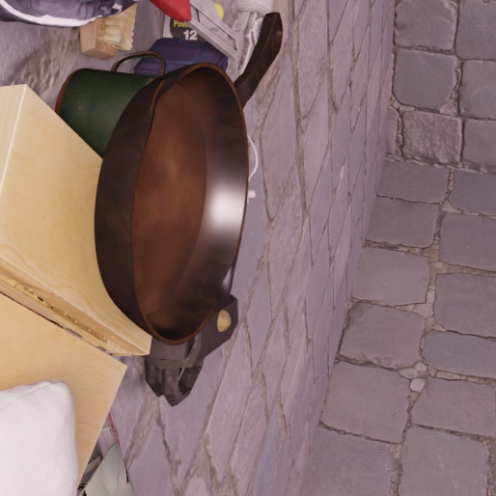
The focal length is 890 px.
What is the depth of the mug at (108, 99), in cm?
76.0
